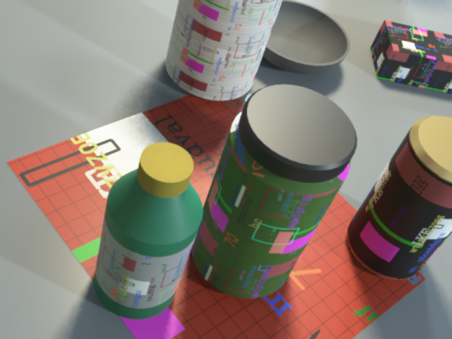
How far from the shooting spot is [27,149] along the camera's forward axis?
19.48 inches

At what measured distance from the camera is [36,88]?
541mm

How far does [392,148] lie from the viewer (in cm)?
60.4

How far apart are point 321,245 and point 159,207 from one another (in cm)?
19.3

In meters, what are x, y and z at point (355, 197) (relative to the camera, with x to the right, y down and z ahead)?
(0.113, 0.024, 0.548)

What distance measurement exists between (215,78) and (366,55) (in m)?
0.222

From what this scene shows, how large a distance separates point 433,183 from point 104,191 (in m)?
0.241

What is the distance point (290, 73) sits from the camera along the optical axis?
2.110 feet

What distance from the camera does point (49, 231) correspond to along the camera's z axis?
1.477 feet

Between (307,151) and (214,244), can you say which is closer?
(307,151)

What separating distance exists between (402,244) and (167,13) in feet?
1.155

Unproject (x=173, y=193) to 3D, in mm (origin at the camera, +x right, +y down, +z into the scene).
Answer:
(-29, 13, 347)

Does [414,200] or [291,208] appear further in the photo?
[414,200]

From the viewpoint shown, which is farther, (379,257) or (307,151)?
(379,257)

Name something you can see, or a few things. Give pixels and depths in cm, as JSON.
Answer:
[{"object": "can", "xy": [407, 204], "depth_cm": 43.8}, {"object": "jar", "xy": [272, 188], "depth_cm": 36.1}]

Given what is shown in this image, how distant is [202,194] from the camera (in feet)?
1.664

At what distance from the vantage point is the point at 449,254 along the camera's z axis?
53.0 cm

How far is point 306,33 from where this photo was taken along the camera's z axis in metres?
0.683
